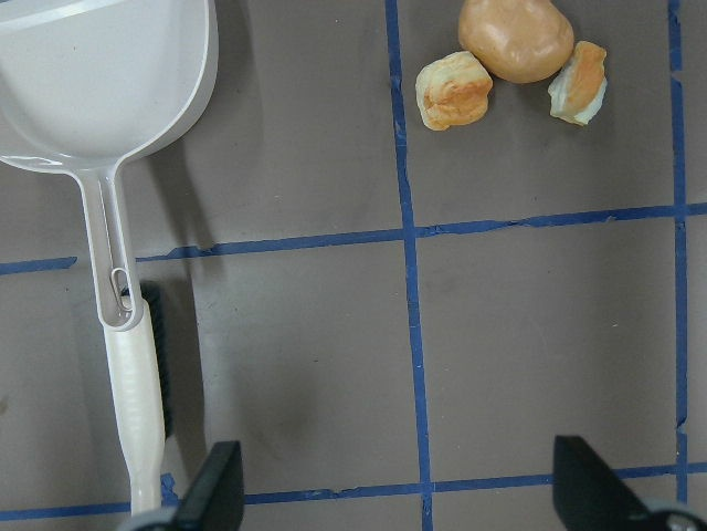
How far is the dustpan handle @ (x=102, y=188) from me, looking through this camera? Give it in cm.
39.6 centimeters

right shift needed to reach the dustpan handle @ (x=102, y=188)? Answer yes or no.
No

Which one, up or down in the camera frame, makes the tool point straight at the dustpan handle @ (x=102, y=188)?
Up

